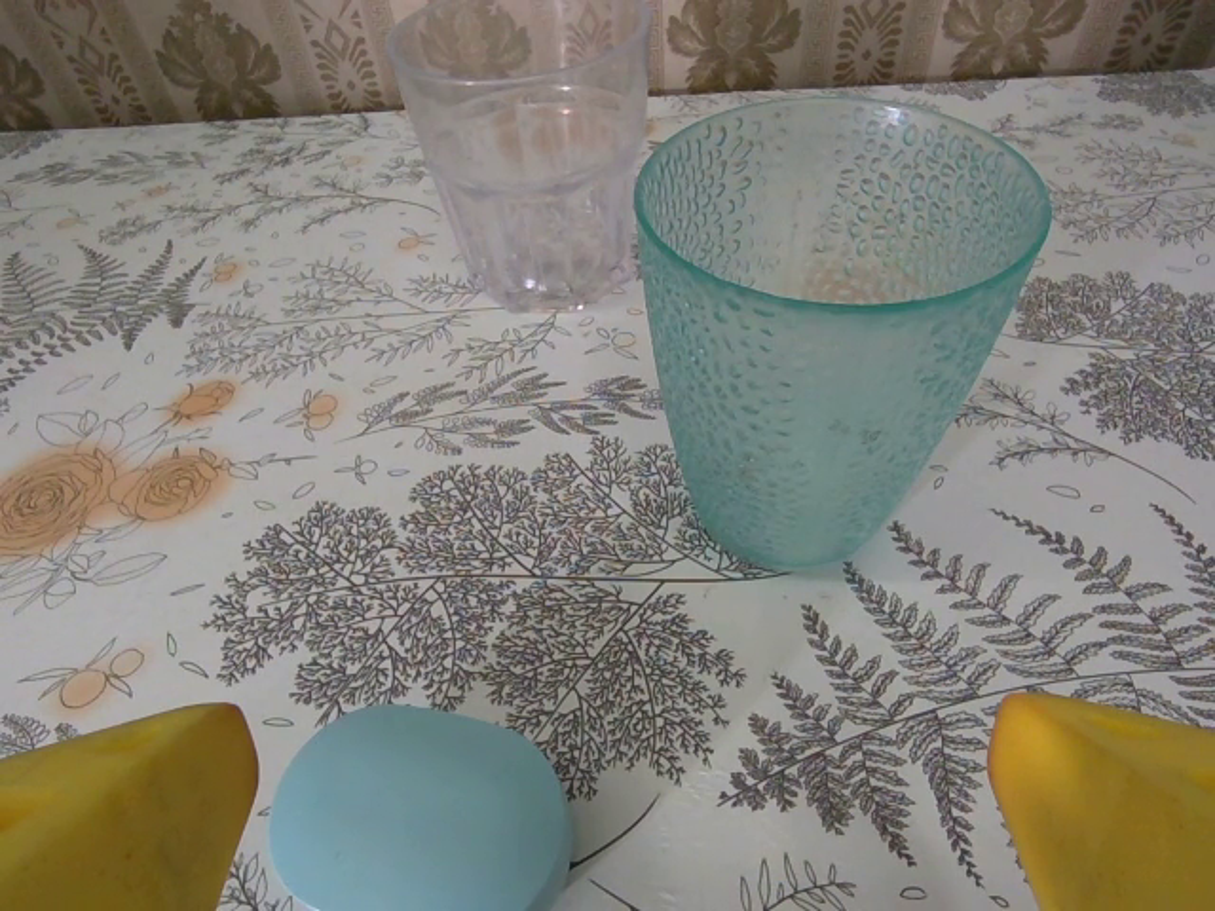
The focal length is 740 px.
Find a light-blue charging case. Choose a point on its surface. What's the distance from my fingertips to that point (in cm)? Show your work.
Where the fingertips would meet: at (622, 737), depth ≈ 9.3 cm
Light-blue charging case: at (420, 815), depth ≈ 14.0 cm
Forward = object depth - fingertip depth = 14.0 - 9.3 = 4.7 cm
Right of the fingertips ≈ -3.8 cm
Down from the fingertips ≈ 3.3 cm
Straight-line distance = √(forward² + right² + down²) = √(4.7² + (-3.8)² + 3.3²) = 6.9 cm
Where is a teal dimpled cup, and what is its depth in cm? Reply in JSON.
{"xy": [836, 333], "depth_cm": 12.0}
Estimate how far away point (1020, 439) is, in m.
0.223
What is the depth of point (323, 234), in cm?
32.9
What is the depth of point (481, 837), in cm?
13.6
